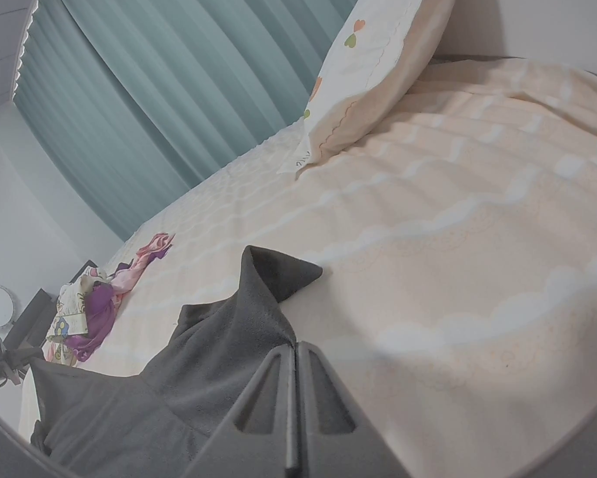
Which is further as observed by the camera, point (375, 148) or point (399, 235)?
point (375, 148)

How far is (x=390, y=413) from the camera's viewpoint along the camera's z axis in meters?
0.076

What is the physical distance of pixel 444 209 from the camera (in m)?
0.140

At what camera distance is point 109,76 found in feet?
3.557

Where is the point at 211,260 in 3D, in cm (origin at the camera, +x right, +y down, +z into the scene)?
(-11.5, 2.9, 28.4)

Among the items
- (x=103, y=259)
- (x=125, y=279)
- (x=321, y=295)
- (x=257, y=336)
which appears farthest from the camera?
(x=103, y=259)

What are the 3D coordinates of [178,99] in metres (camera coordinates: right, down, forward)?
(-0.780, -0.907, 1.200)

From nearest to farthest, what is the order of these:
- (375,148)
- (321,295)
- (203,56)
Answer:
(321,295) → (375,148) → (203,56)

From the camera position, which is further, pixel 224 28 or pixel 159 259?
pixel 224 28

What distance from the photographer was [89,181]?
1759 millimetres

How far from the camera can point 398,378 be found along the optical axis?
86mm

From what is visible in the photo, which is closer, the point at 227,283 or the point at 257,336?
the point at 257,336

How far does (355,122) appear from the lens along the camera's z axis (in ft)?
0.911

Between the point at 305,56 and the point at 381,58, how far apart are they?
1083 mm

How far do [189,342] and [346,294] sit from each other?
114 mm

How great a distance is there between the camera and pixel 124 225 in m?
2.099

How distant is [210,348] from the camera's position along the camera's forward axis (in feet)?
0.439

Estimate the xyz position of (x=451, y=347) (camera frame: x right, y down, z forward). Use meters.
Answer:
(0.068, 0.048, 0.083)

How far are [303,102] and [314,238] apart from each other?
123.7 centimetres

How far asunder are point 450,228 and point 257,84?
4.446 ft

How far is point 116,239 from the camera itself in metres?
2.342

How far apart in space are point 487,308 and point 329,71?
350mm

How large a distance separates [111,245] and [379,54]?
10.502ft
